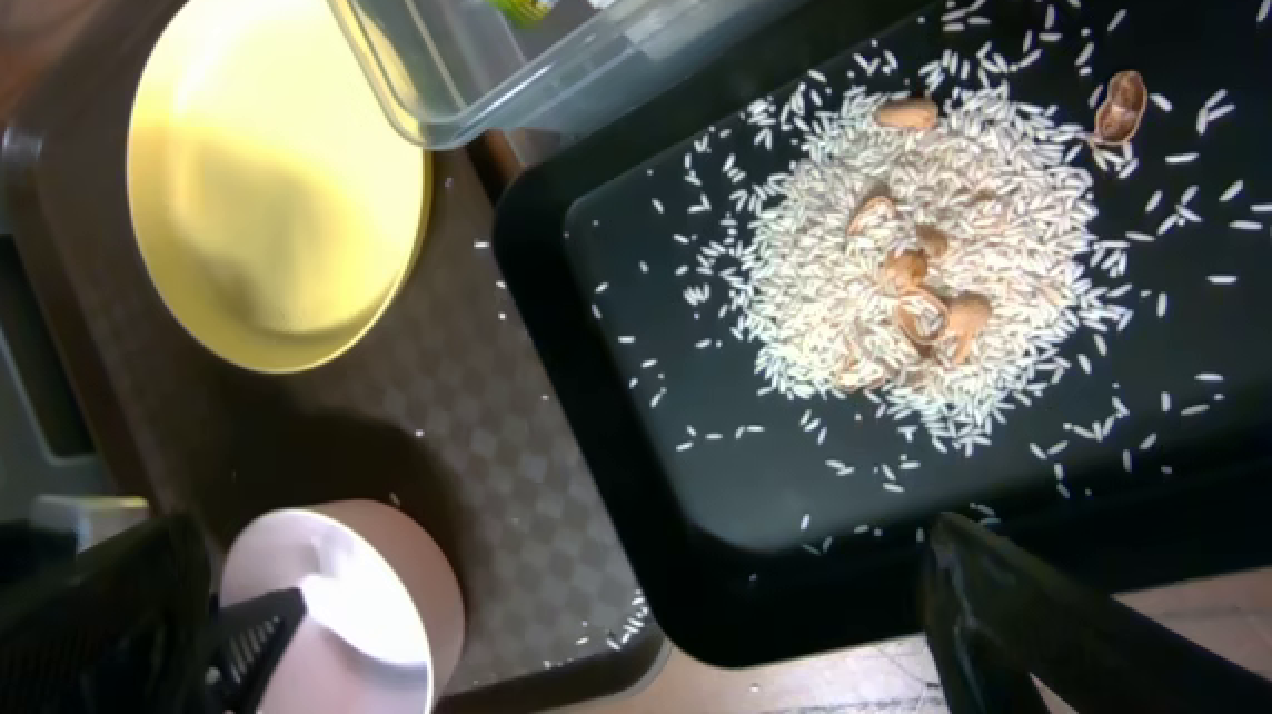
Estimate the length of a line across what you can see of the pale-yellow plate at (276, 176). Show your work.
Real size: about 17.9 cm
Edge pixels: (168, 27), (362, 336)
Size in pixels = sqrt((362 - 168)^2 + (336 - 27)^2) = 365 px
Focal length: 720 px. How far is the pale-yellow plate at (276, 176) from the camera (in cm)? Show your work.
Depth = focal length * real size / size in pixels = 720 * 17.9 / 365 = 35.3 cm
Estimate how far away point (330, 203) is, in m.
0.339
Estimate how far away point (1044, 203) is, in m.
0.222
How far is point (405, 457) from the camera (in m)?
0.339
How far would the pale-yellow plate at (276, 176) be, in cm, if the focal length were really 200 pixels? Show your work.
Depth = focal length * real size / size in pixels = 200 * 17.9 / 365 = 9.8 cm
